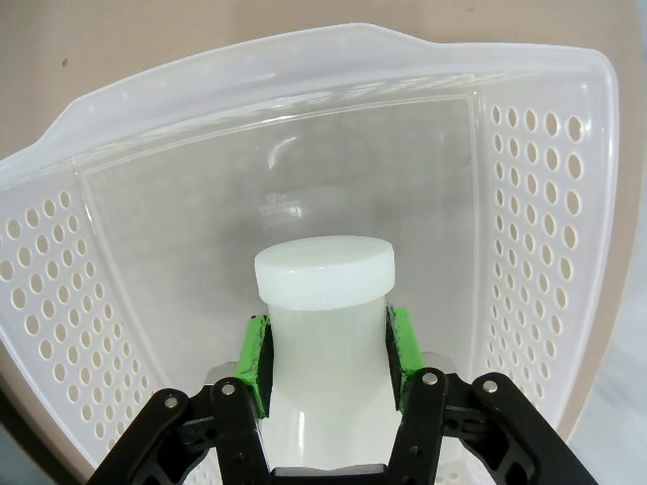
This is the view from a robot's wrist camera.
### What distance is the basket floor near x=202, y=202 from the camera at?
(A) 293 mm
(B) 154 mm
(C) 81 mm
(B) 154 mm

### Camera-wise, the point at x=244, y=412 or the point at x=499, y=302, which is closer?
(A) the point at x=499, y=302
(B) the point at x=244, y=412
(B) the point at x=244, y=412

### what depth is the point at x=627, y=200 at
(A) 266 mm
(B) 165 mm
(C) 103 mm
(B) 165 mm

